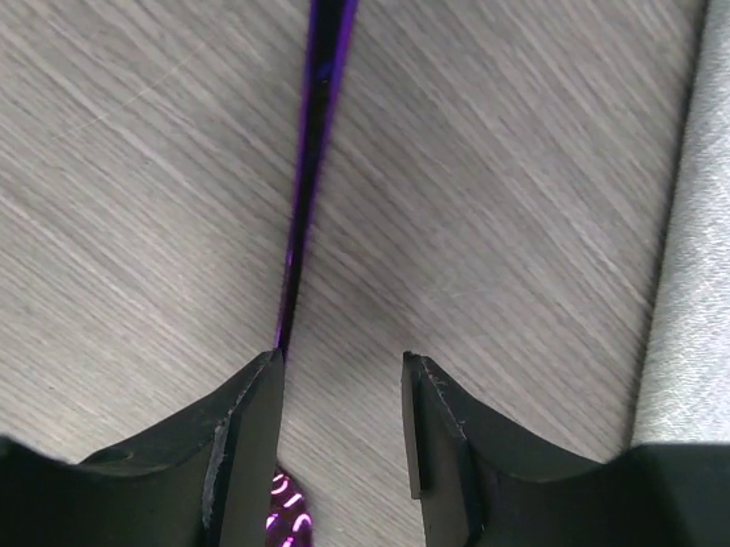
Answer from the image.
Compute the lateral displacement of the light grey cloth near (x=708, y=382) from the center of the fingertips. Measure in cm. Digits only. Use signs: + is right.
+11.4
